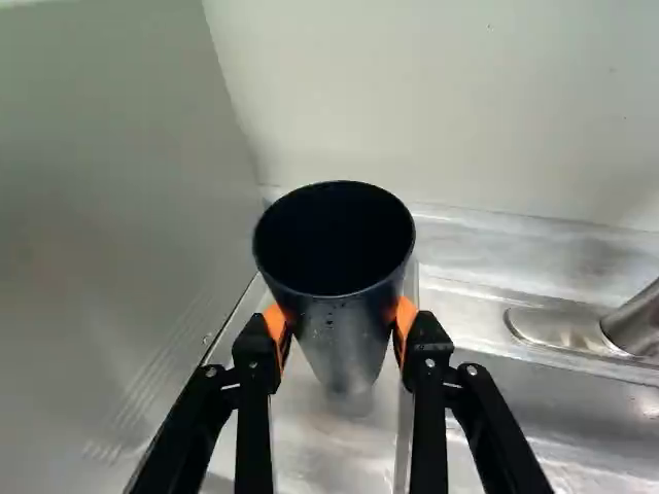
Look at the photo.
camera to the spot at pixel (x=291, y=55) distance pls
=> roughly 27.1 centimeters
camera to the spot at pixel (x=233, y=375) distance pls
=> roughly 12.1 centimeters
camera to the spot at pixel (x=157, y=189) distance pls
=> roughly 19.5 centimeters
